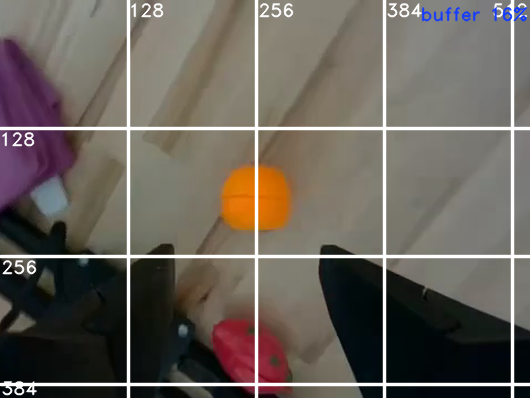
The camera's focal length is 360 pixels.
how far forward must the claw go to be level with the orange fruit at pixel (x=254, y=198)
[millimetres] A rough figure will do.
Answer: 140 mm
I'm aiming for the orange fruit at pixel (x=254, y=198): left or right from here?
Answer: right
